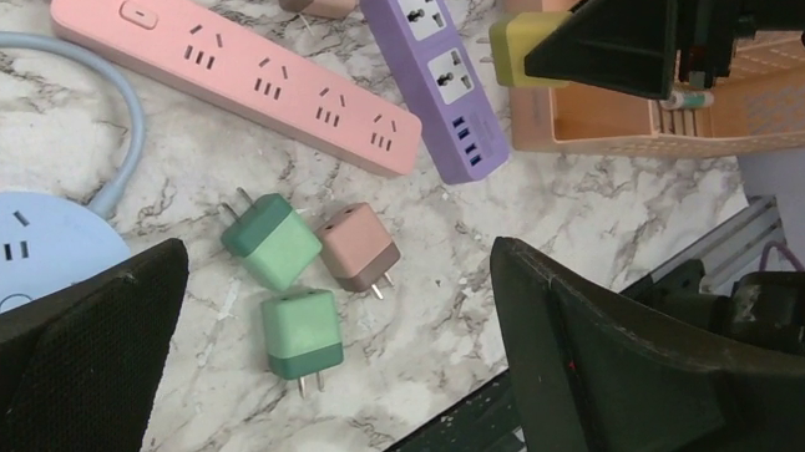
If the robot picked up the round blue socket hub @ <9, 244>, would it need to carry it left or right to reach the green plug @ <299, 315>?
Right
Would the purple power strip @ <401, 6> come within reach after the fingertips travel 58 cm straight toward it? Answer yes or no.
Yes
Relative to the purple power strip @ <401, 6>, is the round blue socket hub @ <9, 244> farther from or closer to the camera?
Closer
In the frame, is the yellow plug @ <520, 31> to the right or to the left of the green plug @ <299, 315>?
Right
Relative to the purple power strip @ <401, 6>, is the green plug @ <299, 315> up or down in the image?
Down
Does forward motion of 3.8 cm put the gripper's fingertips on the far side of the point level with the green plug @ <299, 315>? Answer yes or no.
No
